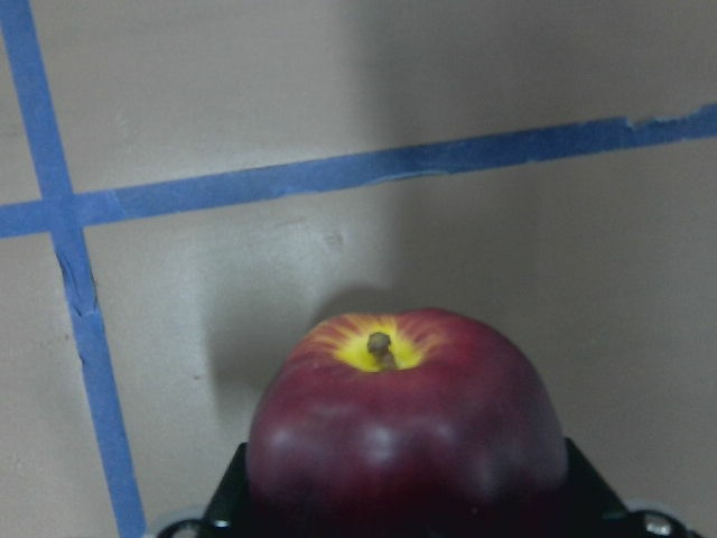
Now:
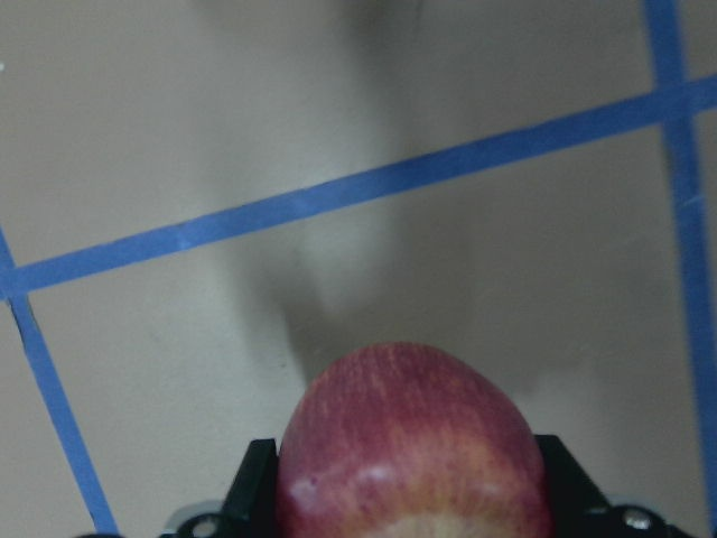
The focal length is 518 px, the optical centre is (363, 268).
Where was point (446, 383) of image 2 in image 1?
moved
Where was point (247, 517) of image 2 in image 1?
on the gripper
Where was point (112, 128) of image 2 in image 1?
out of view
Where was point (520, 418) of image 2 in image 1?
moved
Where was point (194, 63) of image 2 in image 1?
out of view
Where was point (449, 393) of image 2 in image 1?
moved
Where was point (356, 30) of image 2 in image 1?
out of view
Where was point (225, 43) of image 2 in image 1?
out of view
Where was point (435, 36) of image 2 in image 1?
out of view
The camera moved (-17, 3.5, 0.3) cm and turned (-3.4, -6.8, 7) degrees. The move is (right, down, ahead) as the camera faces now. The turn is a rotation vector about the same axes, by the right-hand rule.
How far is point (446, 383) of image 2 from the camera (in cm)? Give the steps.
In image 1: it moved, so can't triangulate
Depth by eye ≈ 14.4 cm
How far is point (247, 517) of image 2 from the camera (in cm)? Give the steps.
In image 1: it moves with the camera, so can't triangulate
Depth by eye ≈ 11.3 cm
